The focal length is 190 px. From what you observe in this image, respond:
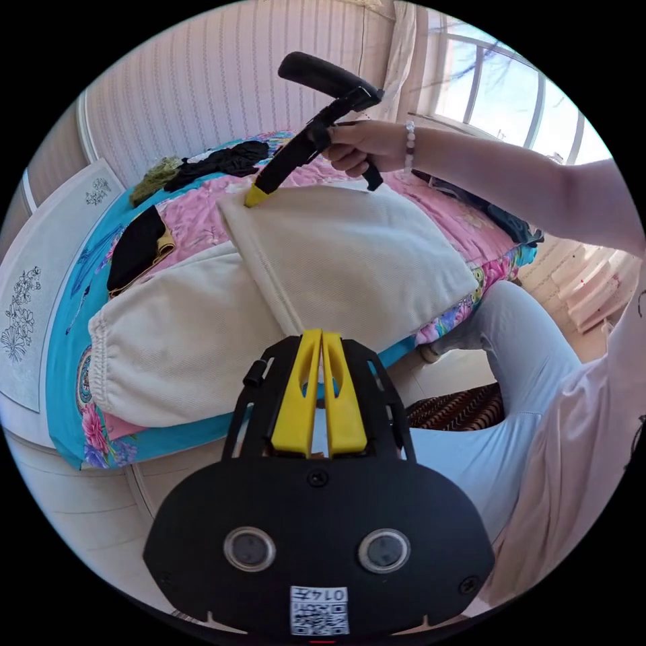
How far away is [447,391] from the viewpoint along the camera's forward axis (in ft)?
2.590

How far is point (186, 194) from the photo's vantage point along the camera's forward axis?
51.7 centimetres

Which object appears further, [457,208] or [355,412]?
[457,208]

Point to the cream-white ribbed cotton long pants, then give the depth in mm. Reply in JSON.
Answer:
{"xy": [221, 316], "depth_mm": 243}

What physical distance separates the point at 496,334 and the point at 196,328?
1.980 ft

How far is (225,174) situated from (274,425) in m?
0.970

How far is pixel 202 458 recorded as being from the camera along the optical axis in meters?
0.592

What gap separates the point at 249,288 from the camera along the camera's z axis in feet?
0.862

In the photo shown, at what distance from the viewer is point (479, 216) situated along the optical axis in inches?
20.28

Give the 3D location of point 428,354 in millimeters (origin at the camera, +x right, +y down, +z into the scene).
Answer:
(501, 126, 835)

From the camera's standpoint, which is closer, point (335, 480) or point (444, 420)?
point (335, 480)

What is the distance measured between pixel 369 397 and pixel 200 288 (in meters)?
0.287

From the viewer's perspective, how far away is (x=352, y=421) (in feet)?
0.222

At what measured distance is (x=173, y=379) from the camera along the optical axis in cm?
20.6

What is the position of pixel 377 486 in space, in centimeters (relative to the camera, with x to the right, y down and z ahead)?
(1.5, 4.6, 4.3)

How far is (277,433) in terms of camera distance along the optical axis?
6.3 cm

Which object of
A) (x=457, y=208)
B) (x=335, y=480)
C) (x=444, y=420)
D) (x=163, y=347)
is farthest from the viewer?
(x=457, y=208)

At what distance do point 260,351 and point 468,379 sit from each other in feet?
3.435
